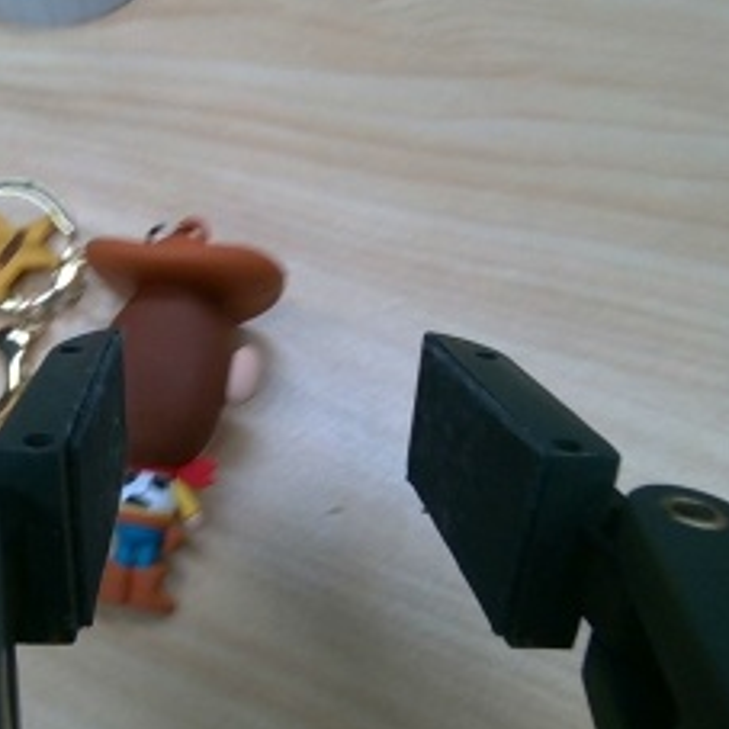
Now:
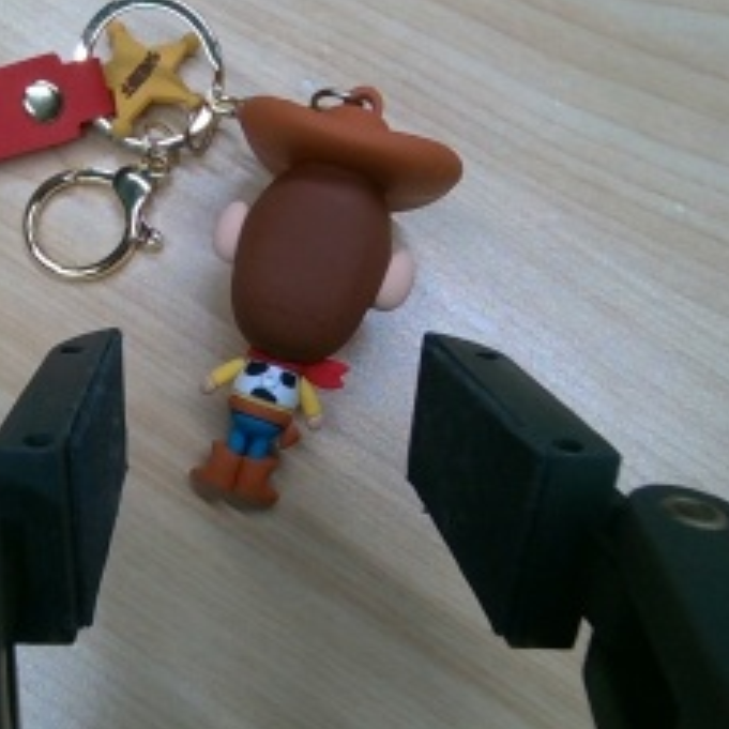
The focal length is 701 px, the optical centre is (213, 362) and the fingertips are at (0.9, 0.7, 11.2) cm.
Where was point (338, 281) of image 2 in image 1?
[189, 382]
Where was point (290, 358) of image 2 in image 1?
[162, 461]
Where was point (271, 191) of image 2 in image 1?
[122, 315]
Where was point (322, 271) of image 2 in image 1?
[174, 376]
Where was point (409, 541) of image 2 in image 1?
[317, 629]
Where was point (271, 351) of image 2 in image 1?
[143, 459]
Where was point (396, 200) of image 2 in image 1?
[233, 307]
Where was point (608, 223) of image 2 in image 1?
[451, 297]
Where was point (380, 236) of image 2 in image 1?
[224, 339]
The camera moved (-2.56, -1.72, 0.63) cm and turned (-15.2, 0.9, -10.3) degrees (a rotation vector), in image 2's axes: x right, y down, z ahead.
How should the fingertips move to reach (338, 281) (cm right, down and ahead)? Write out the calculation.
In image 1: (189, 382)
Lens distortion: small
With the camera's turn undone = (189, 382) rotated by (15.2, -0.9, 10.3) degrees = (191, 188)
Disparity in x = 191 - 338 = -147 px
Pixels from centre = 191 - 213 = -22 px
Depth = (focal length * move right - pixels from centre * move ahead) / disparity = (701 * (-2.56) - (-22) * 0.63) / (-147) = (-1794.56 - (-13.86)) / (-147) = -1780.7 / (-147) = 12.1 cm
Right of the camera = (x - centre x) * depth / focal length = (338 - 213) * 12.1 / 701 = 2.2 cm
Down from the camera = (y - centre y) * depth / focal length = (281 - 362) * 12.1 / 701 = -1.4 cm
Offset = (right, down, depth) - fingertips = (2.2, -1.4, 12.1) - (0.9, 0.7, 11.2) = (1.3, -2.1, 0.9) cm
If I closed now, would that point be between the fingertips? maybe
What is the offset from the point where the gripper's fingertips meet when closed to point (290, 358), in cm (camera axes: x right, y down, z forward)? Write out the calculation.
In image 1: (162, 461)
Lens distortion: small
With the camera's turn undone = (162, 461) rotated by (15.2, -0.9, 10.3) degrees = (151, 263)
Disparity in x = 151 - 290 = -139 px
Pixels from centre = 151 - 213 = -62 px
Depth = (focal length * move right - pixels from centre * move ahead) / disparity = (701 * (-2.56) - (-62) * 0.63) / (-139) = (-1794.56 - (-39.06)) / (-139) = -1755.5 / (-139) = 12.6 cm
Right of the camera = (x - centre x) * depth / focal length = (290 - 213) * 12.6 / 701 = 1.4 cm
Down from the camera = (y - centre y) * depth / focal length = (358 - 362) * 12.6 / 701 = -0.1 cm
Offset = (right, down, depth) - fingertips = (1.4, -0.1, 12.6) - (0.9, 0.7, 11.2) = (0.5, -0.8, 1.4) cm
If I closed now, would that point be between the fingertips? no
